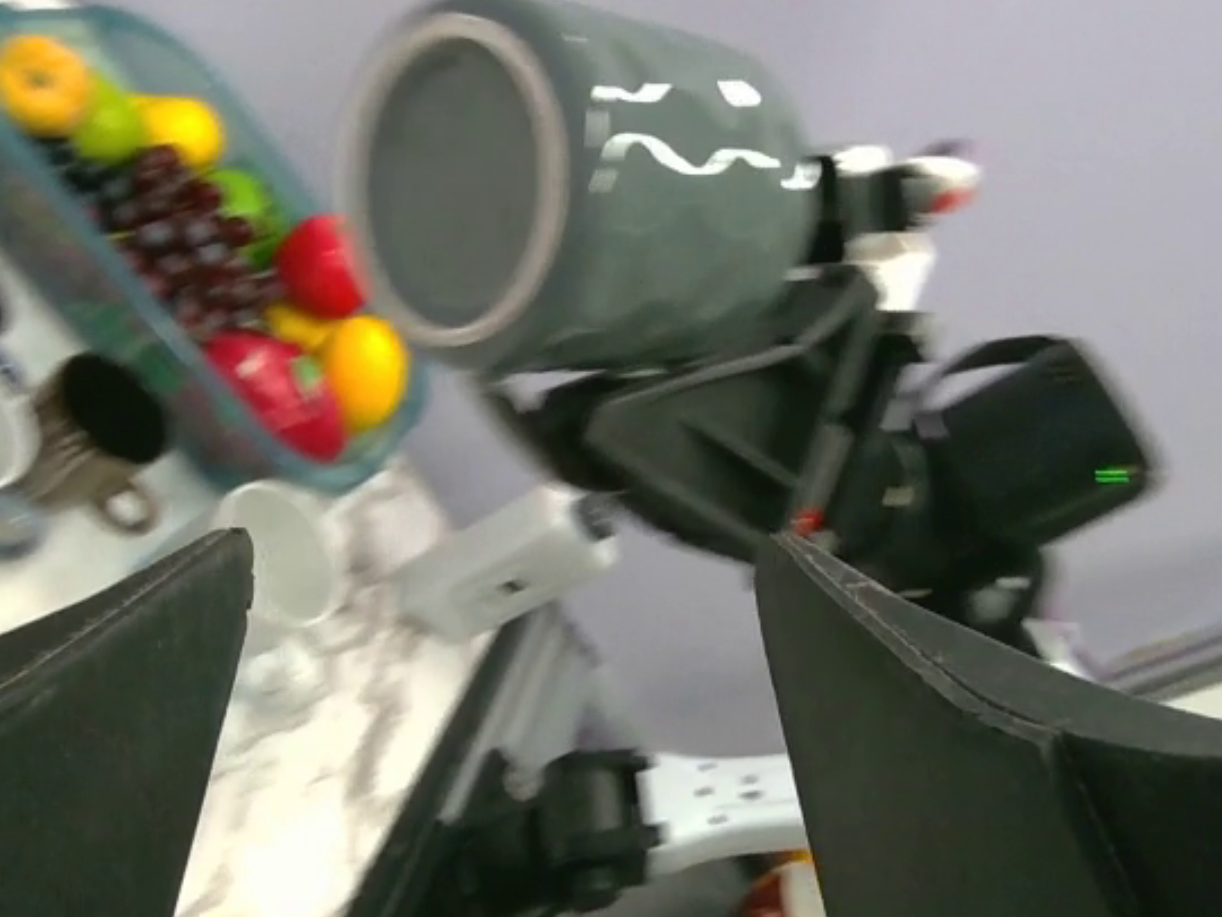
Measured end to end, the dark grey mug at (575,184) is approximately 11.5 cm.
The dark grey mug at (575,184) is approximately 7.6 cm in width.
The camera is separated from the dark grey mug at (575,184) by 17.2 cm.
